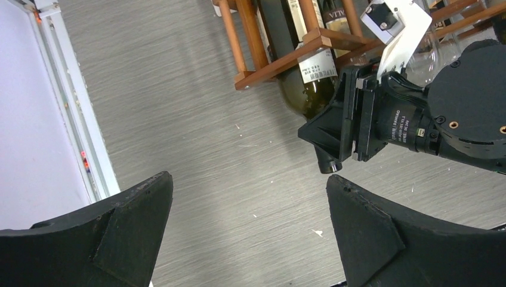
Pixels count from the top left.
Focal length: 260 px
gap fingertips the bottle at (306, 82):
18.7 centimeters
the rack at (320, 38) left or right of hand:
right
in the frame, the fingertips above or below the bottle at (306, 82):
below
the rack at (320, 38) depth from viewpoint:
24.4 centimeters
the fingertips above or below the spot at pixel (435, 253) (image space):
above
